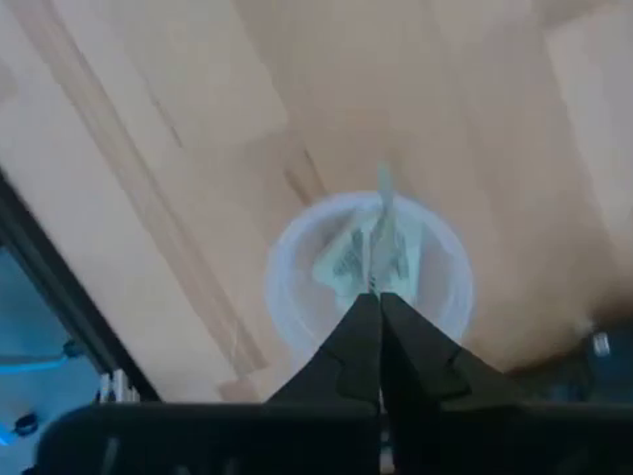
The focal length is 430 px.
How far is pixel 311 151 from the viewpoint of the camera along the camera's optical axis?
0.811 ft

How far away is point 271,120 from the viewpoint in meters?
0.245

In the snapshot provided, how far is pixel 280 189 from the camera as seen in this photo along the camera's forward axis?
0.844 feet

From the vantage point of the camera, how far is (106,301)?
0.985 feet

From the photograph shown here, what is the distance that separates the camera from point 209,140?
0.254 m

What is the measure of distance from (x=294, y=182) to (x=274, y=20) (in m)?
0.088

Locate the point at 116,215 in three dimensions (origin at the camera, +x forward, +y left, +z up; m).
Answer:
(0.278, 0.127, 0.014)

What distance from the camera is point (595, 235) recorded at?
0.240 metres

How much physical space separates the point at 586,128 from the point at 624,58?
0.037 m

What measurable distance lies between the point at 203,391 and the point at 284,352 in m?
0.071

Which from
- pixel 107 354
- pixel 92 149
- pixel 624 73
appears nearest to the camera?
pixel 624 73

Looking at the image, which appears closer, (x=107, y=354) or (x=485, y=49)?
(x=485, y=49)

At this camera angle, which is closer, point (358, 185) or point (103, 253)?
point (358, 185)

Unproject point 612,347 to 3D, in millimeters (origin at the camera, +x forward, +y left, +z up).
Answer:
(237, -171, -63)

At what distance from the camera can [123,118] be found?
257 millimetres

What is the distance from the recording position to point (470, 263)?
0.839 ft

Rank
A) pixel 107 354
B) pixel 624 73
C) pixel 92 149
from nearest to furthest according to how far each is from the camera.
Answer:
pixel 624 73 < pixel 92 149 < pixel 107 354

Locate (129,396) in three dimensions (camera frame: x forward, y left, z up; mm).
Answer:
(311, 133, -114)

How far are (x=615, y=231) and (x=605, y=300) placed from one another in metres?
0.044

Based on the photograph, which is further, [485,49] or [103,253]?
[103,253]

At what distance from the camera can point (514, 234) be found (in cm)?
24.6

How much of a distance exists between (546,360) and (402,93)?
19.2cm

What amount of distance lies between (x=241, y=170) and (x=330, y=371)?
0.684 ft
